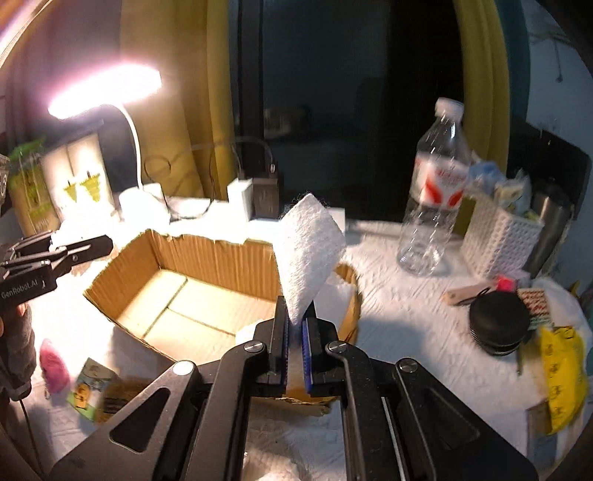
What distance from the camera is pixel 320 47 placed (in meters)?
0.51

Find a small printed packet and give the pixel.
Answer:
(89, 389)

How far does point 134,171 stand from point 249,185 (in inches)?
16.81

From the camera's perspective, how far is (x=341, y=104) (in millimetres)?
602

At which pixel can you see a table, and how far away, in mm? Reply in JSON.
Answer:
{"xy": [408, 318], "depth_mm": 222}

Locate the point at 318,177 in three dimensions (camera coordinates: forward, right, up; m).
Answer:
(0.735, 0.083, 0.215)

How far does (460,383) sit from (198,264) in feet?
1.04

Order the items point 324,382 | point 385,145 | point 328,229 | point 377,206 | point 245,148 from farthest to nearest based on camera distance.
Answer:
1. point 377,206
2. point 385,145
3. point 245,148
4. point 328,229
5. point 324,382

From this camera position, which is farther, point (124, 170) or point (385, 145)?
point (385, 145)

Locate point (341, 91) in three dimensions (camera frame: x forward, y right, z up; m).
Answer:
(0.582, 0.150, 0.463)

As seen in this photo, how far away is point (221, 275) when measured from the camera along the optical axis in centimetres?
25.1

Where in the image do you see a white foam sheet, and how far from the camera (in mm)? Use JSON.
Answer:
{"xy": [308, 255], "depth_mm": 106}

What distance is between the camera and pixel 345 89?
57.6 cm

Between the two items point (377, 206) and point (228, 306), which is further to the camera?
point (377, 206)

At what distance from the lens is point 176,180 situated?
1.648ft

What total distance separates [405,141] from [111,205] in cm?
83.6

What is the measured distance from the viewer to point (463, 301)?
0.736ft

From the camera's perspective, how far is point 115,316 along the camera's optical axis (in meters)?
0.20

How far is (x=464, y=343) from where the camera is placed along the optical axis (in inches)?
7.08

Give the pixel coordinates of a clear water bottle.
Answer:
(434, 200)

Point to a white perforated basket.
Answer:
[497, 241]

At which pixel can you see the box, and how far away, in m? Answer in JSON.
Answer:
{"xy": [222, 259], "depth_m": 0.238}

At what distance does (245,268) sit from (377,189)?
64.2cm
